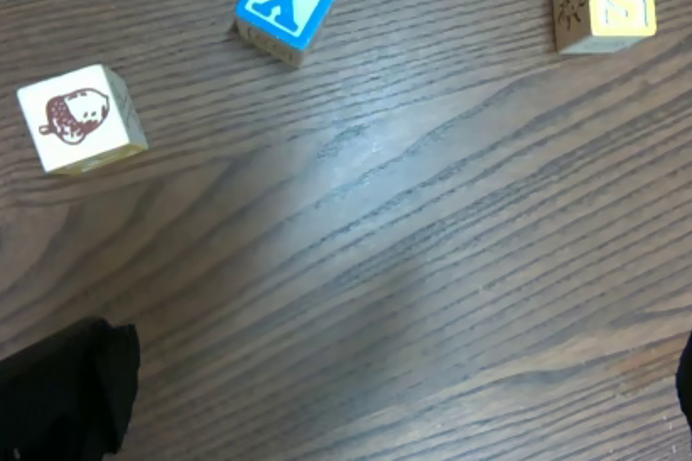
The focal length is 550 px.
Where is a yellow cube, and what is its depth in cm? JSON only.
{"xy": [605, 4], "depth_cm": 22.8}
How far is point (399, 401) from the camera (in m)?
0.232
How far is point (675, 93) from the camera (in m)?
0.267
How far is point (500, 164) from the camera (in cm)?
24.8
